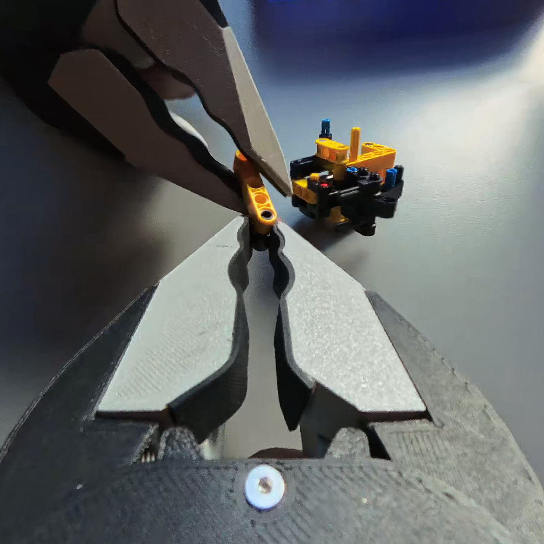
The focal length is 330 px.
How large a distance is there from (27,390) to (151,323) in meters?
0.131

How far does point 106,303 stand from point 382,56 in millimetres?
264

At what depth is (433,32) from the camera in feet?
0.858

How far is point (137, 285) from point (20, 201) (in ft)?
0.352

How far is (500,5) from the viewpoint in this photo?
271mm

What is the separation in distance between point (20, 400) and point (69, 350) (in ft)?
0.099

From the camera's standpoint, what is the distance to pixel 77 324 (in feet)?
0.584

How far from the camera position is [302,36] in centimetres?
26.6

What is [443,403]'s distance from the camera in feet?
0.224

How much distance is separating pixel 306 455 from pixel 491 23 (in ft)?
1.116

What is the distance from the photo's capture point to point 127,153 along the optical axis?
133 millimetres

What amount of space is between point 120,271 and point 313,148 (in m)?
0.145

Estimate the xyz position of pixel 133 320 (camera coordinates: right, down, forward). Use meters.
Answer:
(-0.035, 0.012, 0.084)

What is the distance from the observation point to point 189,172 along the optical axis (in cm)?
13.4

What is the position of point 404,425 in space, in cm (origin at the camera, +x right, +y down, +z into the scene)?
(2.5, 2.9, 6.5)

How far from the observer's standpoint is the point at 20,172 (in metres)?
0.221

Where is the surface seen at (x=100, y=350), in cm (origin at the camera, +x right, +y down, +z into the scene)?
(-3.9, 1.8, 7.6)

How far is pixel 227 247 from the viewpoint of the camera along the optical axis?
0.372 feet
